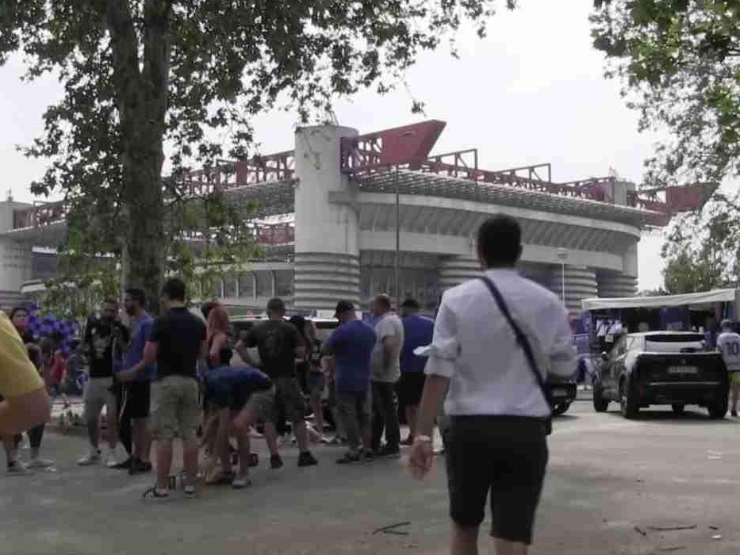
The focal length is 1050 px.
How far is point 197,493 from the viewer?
9.89 metres

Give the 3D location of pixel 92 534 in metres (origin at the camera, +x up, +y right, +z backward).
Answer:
(-1.94, -2.10, -7.97)

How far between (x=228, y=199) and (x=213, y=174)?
222 cm

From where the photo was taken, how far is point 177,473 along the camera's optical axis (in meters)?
11.1

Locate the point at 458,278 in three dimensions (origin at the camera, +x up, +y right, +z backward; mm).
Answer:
(-80, 5973, -70918)

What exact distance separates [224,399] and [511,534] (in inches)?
253

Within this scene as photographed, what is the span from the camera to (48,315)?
84.1 ft

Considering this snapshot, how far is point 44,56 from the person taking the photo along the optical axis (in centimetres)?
1883

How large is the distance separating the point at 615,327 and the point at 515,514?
103 feet

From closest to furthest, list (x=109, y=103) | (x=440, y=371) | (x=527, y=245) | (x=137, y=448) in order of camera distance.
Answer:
(x=440, y=371) < (x=137, y=448) < (x=109, y=103) < (x=527, y=245)

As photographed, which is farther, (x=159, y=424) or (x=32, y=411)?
(x=159, y=424)

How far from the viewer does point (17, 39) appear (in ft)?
60.1

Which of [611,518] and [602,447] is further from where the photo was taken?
[602,447]

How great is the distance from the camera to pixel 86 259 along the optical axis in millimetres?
19127

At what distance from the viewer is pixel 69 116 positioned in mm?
16952

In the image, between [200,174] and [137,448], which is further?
[200,174]

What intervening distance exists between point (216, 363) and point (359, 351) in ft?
6.82

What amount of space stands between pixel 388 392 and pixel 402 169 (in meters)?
51.1

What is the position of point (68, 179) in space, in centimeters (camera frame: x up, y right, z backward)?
(158, -487, -1705)

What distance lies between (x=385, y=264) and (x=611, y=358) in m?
49.8

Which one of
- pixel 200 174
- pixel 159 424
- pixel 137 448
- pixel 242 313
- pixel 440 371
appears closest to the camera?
pixel 440 371

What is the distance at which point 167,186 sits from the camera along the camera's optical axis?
697 inches

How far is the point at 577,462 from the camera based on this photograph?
1188 cm
